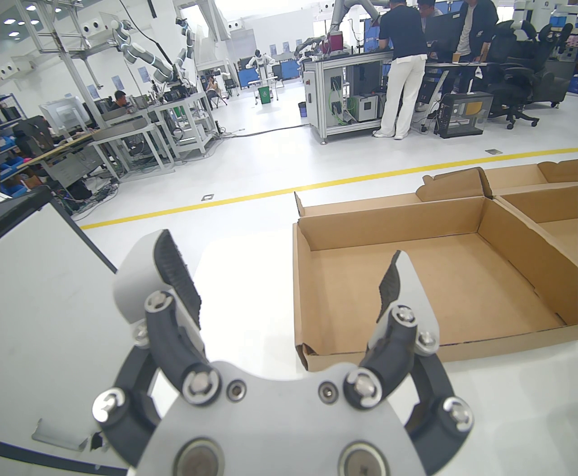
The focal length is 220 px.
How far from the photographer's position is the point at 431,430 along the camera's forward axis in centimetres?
5.7

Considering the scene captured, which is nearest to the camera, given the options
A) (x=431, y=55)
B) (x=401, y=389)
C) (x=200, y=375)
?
(x=200, y=375)

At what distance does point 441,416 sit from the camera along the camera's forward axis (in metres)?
0.059

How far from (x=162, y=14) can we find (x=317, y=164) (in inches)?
149.70

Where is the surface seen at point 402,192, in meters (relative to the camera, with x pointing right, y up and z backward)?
(0.993, 0.403, -1.758)

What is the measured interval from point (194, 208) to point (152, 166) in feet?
6.578

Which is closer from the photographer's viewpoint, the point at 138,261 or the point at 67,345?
the point at 138,261

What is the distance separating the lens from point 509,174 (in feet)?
1.683

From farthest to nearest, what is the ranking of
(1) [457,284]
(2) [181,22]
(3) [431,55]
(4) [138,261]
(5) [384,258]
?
(2) [181,22], (3) [431,55], (5) [384,258], (1) [457,284], (4) [138,261]

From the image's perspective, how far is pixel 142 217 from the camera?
2.245 metres

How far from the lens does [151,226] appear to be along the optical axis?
6.803 ft

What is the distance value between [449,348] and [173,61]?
5085 mm

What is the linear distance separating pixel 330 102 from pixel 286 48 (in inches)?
135.41

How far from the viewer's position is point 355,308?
296mm

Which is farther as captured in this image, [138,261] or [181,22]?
[181,22]

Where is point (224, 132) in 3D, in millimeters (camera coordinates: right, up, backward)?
(-1131, 2123, -4171)

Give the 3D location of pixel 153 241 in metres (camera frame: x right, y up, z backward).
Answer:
(-0.056, 0.000, -0.093)

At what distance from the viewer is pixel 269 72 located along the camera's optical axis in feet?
18.438

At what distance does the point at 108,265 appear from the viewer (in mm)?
499

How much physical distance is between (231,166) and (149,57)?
67.15 inches

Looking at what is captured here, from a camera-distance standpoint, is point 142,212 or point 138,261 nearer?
point 138,261

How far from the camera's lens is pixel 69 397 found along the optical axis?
36.5cm

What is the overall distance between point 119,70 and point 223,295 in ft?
17.525
